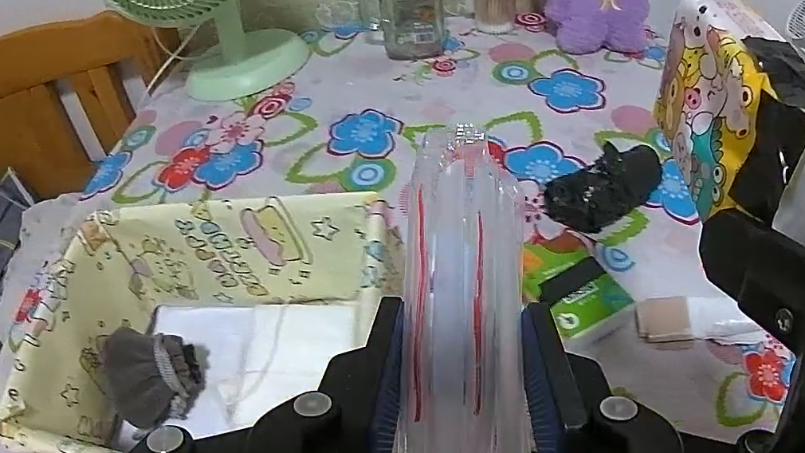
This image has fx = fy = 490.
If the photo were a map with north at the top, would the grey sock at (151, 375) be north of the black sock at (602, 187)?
no
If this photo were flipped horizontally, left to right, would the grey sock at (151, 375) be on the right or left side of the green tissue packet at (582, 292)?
right
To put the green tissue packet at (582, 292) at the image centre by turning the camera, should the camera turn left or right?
right
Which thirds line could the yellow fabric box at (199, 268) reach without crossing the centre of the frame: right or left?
left
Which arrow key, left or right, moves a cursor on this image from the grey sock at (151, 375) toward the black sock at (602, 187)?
right
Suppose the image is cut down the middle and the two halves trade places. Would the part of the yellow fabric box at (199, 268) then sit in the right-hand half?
yes
